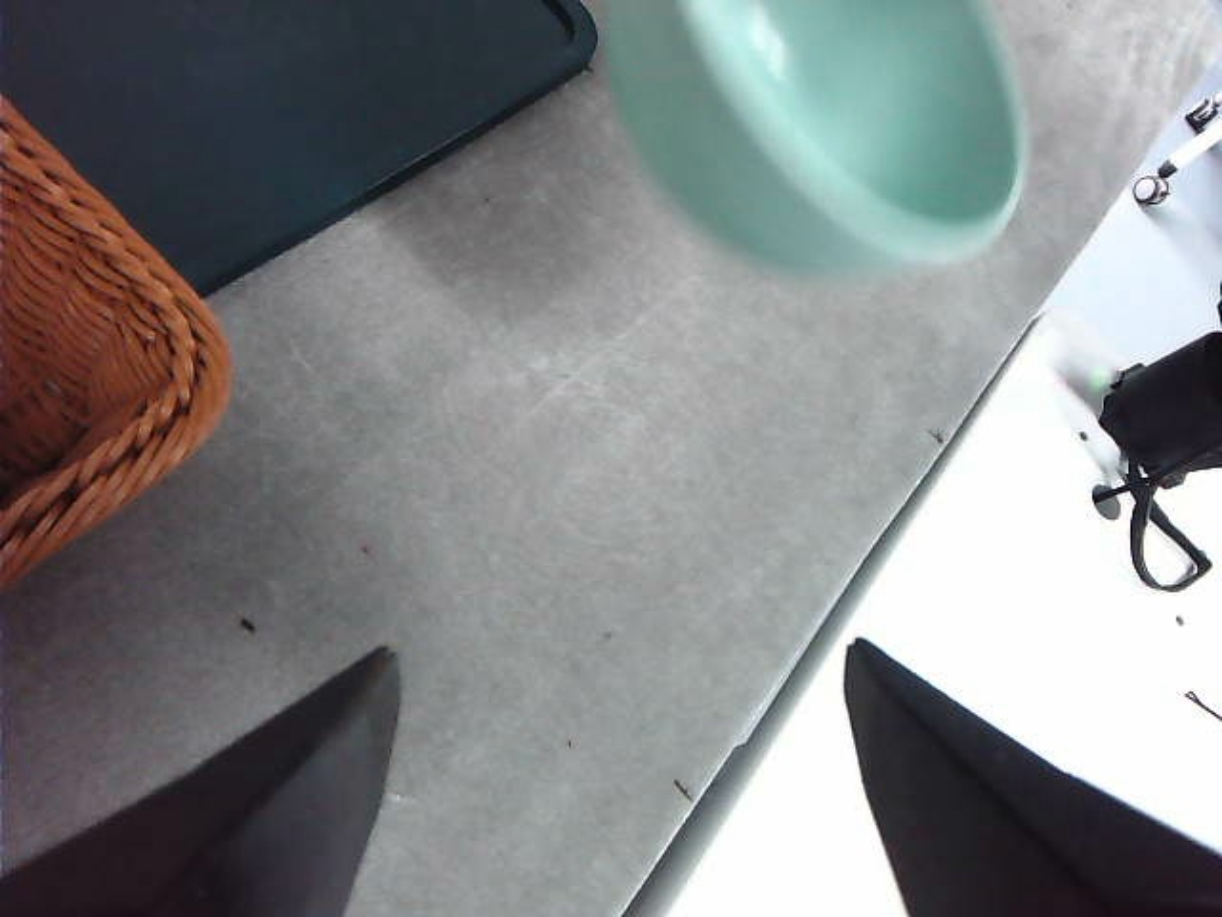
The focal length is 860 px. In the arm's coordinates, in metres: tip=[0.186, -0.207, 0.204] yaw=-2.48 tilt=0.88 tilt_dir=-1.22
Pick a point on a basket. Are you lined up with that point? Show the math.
Basket: pixel (117, 367)
Spot straight below the gripper: (428, 798)
Error right in the picture ≈ -0.106 m
Error up in the picture ≈ 0.107 m
Picture right, in the arm's axes = (cos(yaw), sin(yaw)) = (cos(-2.48), sin(-2.48)) = (-0.789, -0.614)
Picture up, in the arm's axes = (-sin(yaw), cos(yaw)) = (0.614, -0.789)
Move = error right · picture right + error up · picture up = -0.106 · (-0.789, -0.614) + 0.107 · (0.614, -0.789) = (0.149, -0.019) m
New position = tip + move = (0.186, -0.207) + (0.149, -0.019) = (0.335, -0.226) m
Length of the move = √(0.149² + (-0.019)²) = 0.150 m
Lined up (within 0.02 m)? 0.150 ≥ 0.02, so no
